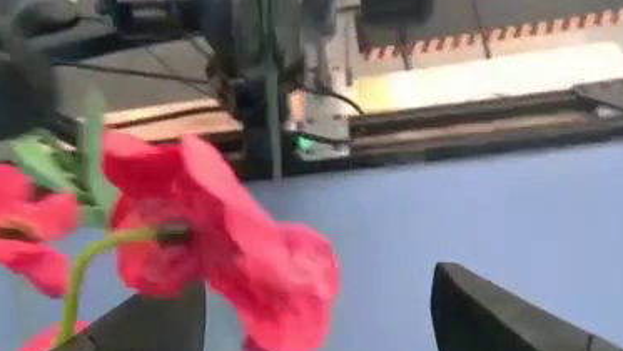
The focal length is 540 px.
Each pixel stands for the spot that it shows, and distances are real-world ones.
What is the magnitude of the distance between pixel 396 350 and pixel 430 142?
0.779ft

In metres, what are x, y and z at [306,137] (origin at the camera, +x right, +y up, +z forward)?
(-0.006, 0.040, 0.579)

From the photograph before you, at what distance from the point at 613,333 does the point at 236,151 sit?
1.304 feet

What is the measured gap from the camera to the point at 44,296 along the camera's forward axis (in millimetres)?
507

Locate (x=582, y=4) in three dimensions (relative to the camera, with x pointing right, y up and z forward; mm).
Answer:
(1235, 783, 2583)

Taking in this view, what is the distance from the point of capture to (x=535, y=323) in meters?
0.08

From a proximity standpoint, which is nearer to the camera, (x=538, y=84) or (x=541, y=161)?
(x=541, y=161)

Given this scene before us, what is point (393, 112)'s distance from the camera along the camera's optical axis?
24.21 inches

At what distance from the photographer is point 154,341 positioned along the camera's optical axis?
0.07 m

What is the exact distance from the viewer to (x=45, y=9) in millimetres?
851

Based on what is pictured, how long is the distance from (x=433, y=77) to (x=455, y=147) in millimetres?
145

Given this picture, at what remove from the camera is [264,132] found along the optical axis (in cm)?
55.2

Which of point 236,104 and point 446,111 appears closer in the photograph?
point 236,104

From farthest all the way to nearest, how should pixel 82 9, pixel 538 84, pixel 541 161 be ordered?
pixel 82 9, pixel 538 84, pixel 541 161

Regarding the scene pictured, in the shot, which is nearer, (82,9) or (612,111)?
(612,111)

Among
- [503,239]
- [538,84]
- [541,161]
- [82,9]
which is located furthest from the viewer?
[82,9]

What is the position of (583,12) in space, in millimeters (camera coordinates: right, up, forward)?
(1218, 730, 2532)

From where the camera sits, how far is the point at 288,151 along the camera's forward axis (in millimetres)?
579

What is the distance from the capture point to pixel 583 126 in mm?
553

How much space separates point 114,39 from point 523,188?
0.63 metres

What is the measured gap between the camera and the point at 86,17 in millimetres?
856

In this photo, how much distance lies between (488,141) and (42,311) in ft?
1.54

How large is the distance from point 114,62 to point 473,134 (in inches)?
22.48
